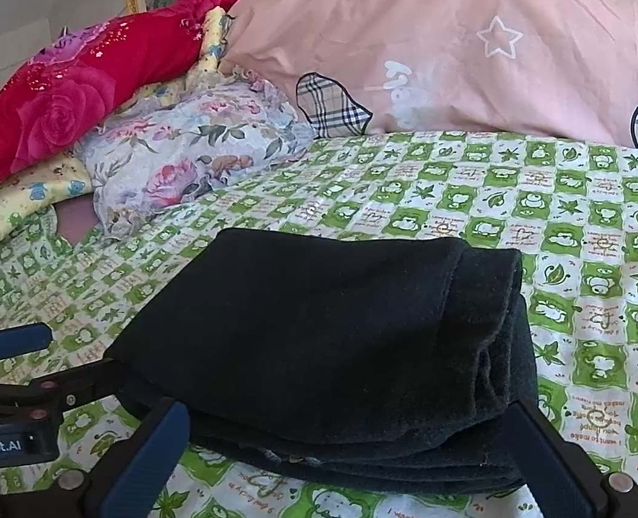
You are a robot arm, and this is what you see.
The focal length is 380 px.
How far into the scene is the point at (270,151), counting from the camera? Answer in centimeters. 65.8
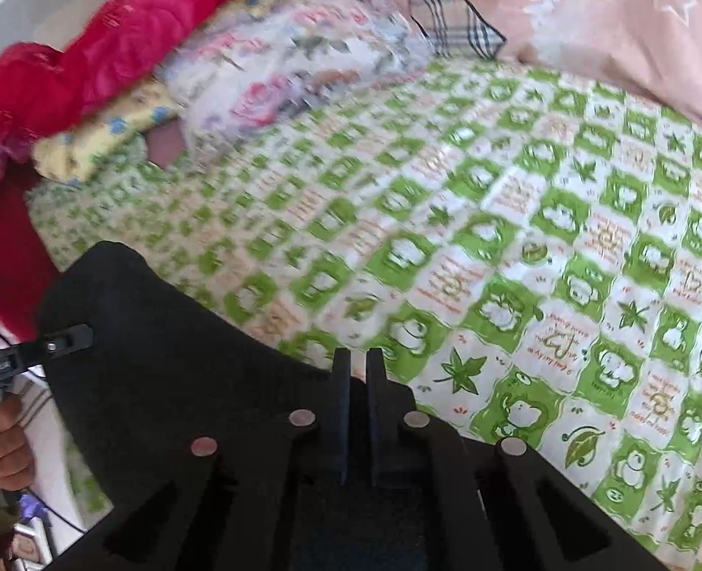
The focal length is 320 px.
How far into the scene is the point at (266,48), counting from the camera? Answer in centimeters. 36.6
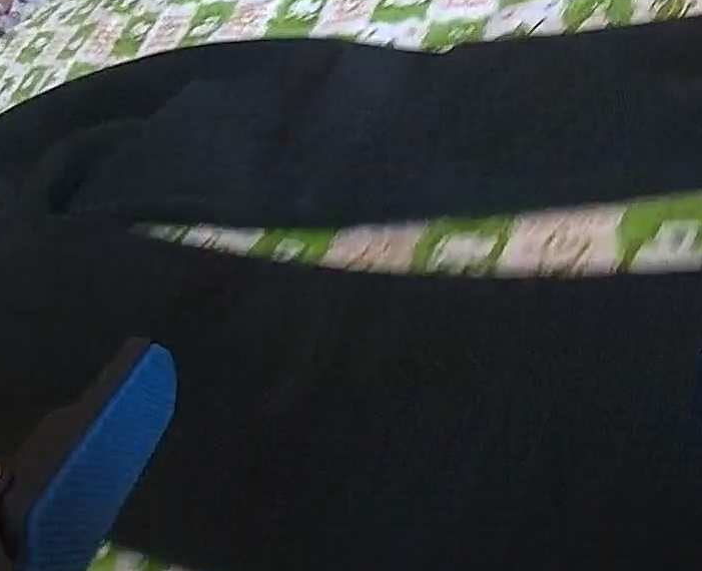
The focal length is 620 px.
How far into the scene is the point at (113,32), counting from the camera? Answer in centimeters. 47.1
